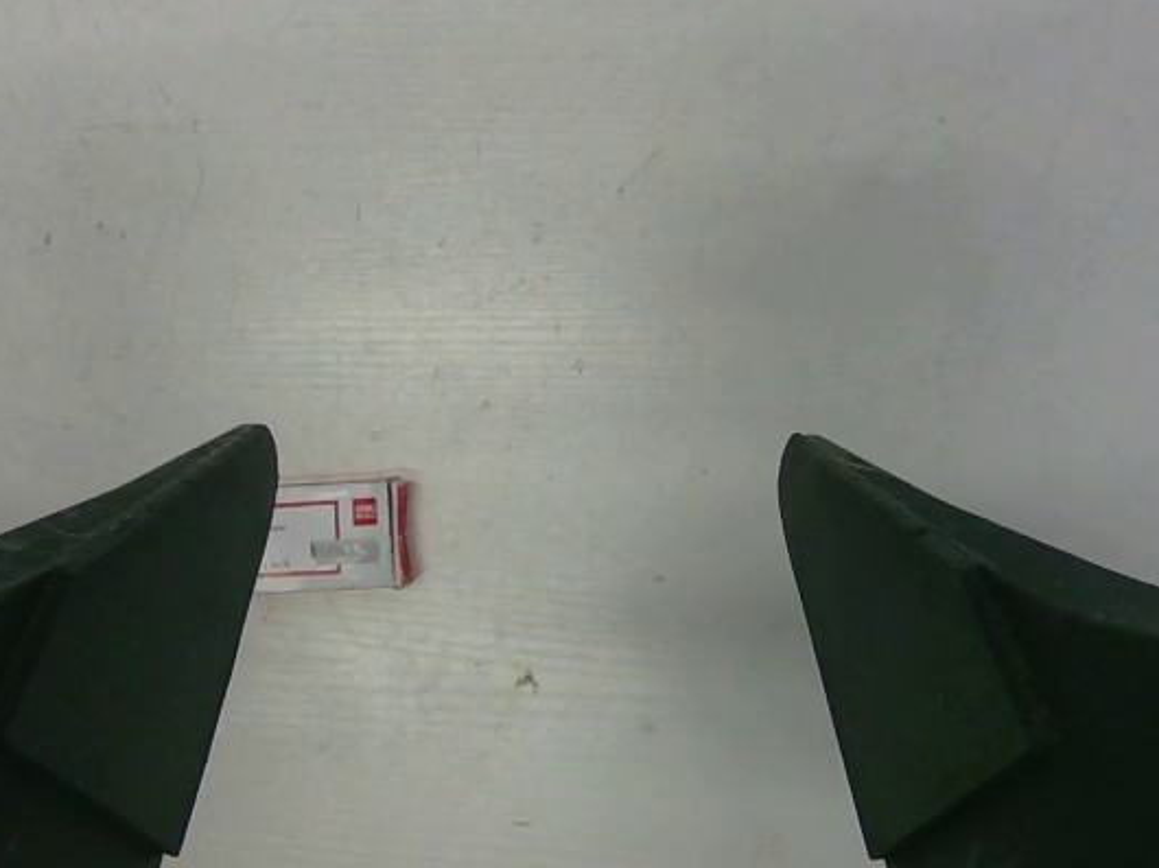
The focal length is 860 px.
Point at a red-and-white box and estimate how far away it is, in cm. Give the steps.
Location: (340, 534)
Edge pixels: (331, 481), (336, 588)
Span in pixels = √((336 - 331)² + (588 - 481)²) = 107 px
Actual span ≈ 3.8 cm
Distance from the camera = focal length · actual span / span in pixels = 860 · 3.8 / 107 = 30.5 cm
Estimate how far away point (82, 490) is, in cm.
33.7
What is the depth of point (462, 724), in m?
0.310
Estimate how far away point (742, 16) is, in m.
0.321
